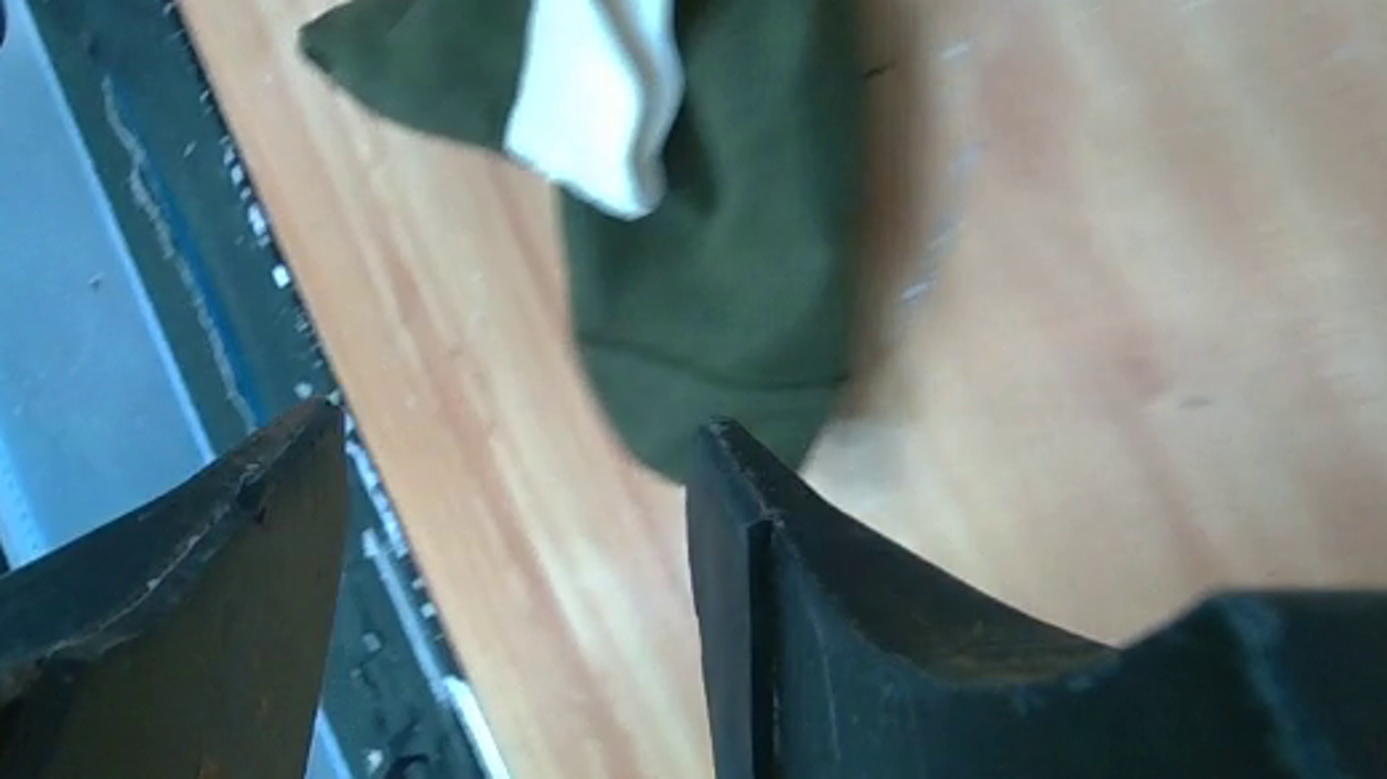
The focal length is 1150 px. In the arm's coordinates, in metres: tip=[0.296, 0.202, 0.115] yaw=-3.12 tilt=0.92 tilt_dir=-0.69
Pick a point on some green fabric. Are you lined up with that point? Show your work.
Green fabric: at (708, 284)
Spot straight below the gripper: (914, 260)
Offset right in the image ≈ -0.041 m
Offset up in the image ≈ -0.012 m
Image right, in the arm's axes = (cos(yaw), sin(yaw)) = (cos(-3.12), sin(-3.12)) = (-1.000, -0.022)
Image up, in the arm's axes = (-sin(yaw), cos(yaw)) = (0.022, -1.000)
Move = offset right × image right + offset up × image up = -0.041 × (-1.000, -0.022) + (-0.012) × (0.022, -1.000) = (0.041, 0.013) m
New position = tip + move = (0.296, 0.202) + (0.041, 0.013) = (0.337, 0.215) m
Length of the move = √(0.041² + 0.013²) = 0.043 m
Lined up (within 0.02 m)? 0.043 ≥ 0.02, so no
